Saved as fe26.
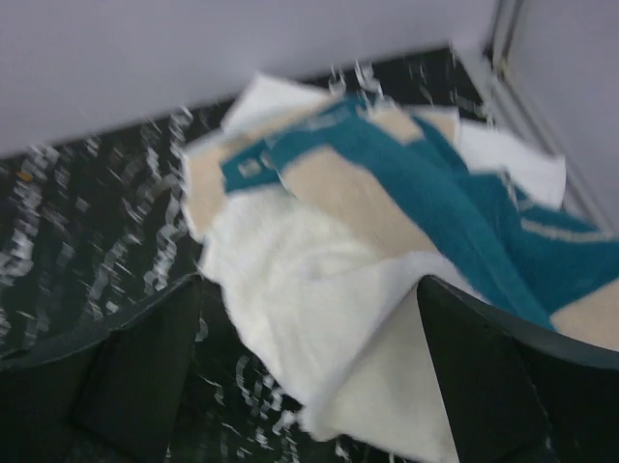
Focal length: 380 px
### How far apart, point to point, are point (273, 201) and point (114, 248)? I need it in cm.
20cm.

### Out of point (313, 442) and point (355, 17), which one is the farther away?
Point (355, 17).

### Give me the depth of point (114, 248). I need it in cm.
41cm.

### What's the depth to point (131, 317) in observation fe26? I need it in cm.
10cm.

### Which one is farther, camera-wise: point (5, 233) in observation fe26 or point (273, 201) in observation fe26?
Point (5, 233) in observation fe26.

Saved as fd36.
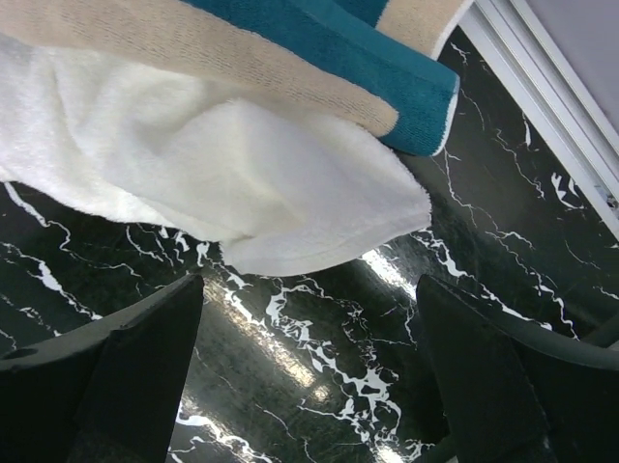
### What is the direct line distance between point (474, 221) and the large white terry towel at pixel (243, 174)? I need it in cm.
19cm.

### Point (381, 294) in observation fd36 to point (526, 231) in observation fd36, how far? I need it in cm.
13cm.

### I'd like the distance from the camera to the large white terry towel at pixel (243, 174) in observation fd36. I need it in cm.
24cm.

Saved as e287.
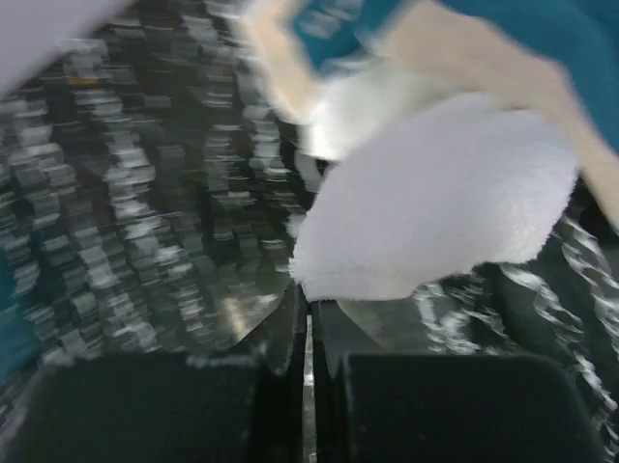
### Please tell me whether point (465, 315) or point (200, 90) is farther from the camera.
Point (200, 90).

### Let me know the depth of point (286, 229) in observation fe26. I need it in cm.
31cm.

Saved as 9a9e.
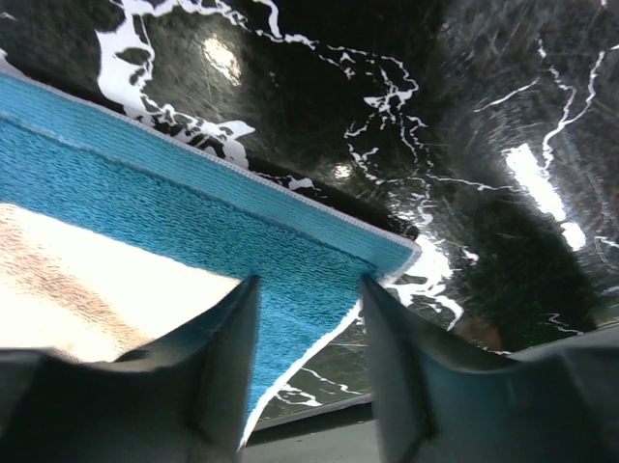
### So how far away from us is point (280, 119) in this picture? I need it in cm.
10cm.

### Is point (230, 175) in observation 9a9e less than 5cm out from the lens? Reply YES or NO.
NO.

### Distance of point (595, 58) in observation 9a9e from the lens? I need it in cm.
9cm.

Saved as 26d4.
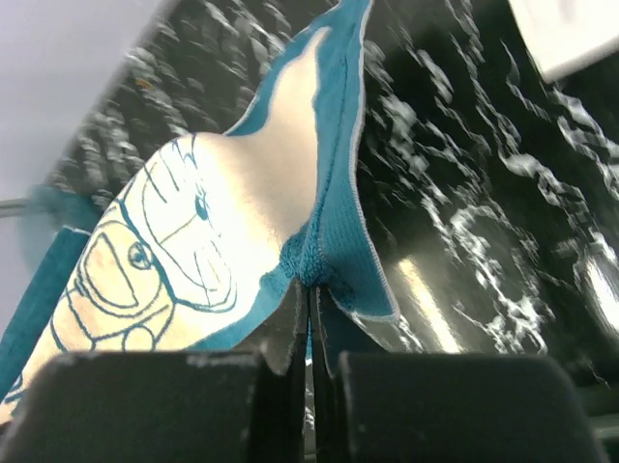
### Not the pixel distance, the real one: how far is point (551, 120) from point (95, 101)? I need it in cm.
75cm.

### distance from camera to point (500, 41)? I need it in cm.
36cm.

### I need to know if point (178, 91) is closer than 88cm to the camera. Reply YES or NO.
YES.

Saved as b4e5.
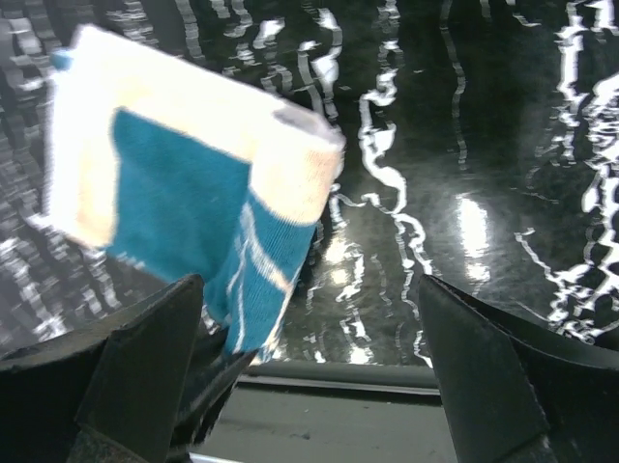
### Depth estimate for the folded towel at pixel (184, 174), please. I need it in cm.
31cm.

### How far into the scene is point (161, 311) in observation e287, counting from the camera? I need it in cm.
54cm.

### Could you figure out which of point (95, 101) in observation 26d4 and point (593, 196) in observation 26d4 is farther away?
Point (95, 101) in observation 26d4.

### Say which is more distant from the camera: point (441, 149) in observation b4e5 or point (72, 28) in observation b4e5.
Point (72, 28) in observation b4e5.

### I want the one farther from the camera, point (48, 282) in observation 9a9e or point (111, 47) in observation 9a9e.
Point (48, 282) in observation 9a9e.

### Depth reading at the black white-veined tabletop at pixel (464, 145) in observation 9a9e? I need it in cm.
11cm.

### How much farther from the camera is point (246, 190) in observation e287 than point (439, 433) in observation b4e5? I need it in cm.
12cm.

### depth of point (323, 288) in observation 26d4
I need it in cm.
13cm.

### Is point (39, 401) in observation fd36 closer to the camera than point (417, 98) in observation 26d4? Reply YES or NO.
YES.

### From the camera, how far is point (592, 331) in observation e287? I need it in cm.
36cm.

